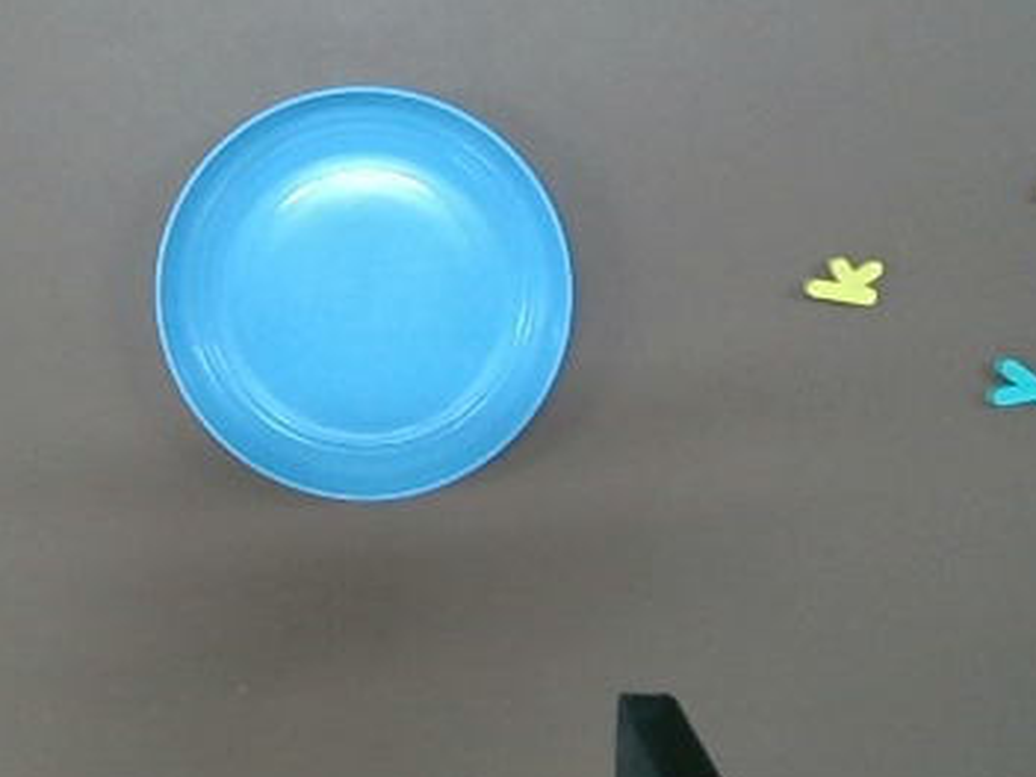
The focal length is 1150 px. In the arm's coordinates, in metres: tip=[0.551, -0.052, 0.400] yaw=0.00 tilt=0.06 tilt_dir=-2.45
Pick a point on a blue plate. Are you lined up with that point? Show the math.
Blue plate: pixel (361, 273)
Spot straight below the gripper: (372, 311)
Gap right in the picture ≈ -0.005 m
Gap up in the picture ≈ 0.018 m
Picture right, in the arm's axes = (cos(yaw), sin(yaw)) = (cos(0.00), sin(0.00)) = (1.000, 0.000)
Picture up, in the arm's axes = (-sin(yaw), cos(yaw)) = (0.000, 1.000)
Move = gap right * picture right + gap up * picture up = -0.005 * (1.000, 0.000) + 0.018 * (0.000, 1.000) = (-0.005, 0.018) m
New position = tip + move = (0.551, -0.052) + (-0.005, 0.018) = (0.546, -0.034) m
Length of the move = sqrt((-0.005)^2 + 0.018^2) = 0.019 m
Lined up (within 0.02 m)? 0.019 < 0.02, so yes
